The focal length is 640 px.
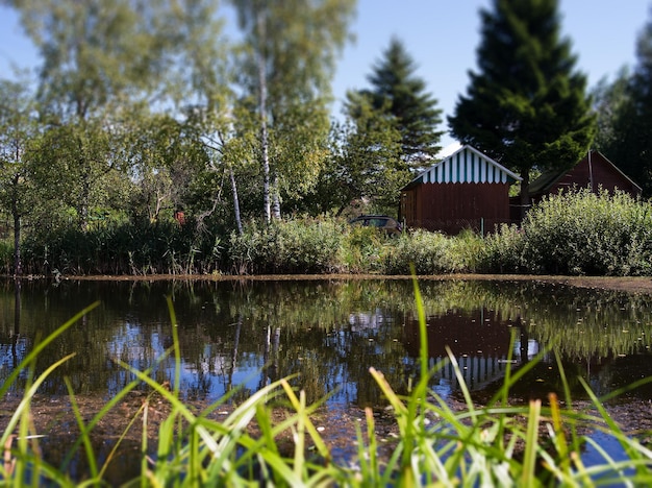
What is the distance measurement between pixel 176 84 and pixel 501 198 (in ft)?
27.9

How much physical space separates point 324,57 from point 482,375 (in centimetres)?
301

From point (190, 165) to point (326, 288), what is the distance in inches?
210

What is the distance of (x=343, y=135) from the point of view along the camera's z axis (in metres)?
6.54

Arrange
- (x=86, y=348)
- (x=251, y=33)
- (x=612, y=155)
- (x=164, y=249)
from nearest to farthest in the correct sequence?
(x=251, y=33)
(x=612, y=155)
(x=86, y=348)
(x=164, y=249)

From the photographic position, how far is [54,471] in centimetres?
134

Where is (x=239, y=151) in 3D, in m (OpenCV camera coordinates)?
(-1.19, -1.26, 8.76)

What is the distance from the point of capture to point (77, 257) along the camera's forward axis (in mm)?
13945

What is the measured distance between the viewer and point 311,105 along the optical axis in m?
3.19

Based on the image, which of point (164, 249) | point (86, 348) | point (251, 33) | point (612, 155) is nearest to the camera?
point (251, 33)

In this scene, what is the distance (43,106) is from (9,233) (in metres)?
15.2

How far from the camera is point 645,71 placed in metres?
2.07

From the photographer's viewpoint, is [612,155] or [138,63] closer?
[138,63]

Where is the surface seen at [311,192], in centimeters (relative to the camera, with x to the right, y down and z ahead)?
(-41, -150, 1872)

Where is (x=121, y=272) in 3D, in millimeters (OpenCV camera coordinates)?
(-4460, 624, 13977)

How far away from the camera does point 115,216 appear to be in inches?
702

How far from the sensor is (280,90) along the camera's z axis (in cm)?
256

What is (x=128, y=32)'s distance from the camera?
2.02 m

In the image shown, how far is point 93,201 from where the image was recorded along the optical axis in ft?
53.0

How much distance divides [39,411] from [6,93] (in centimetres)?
176

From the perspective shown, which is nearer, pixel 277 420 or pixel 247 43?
pixel 247 43

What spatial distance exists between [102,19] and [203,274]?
1184cm
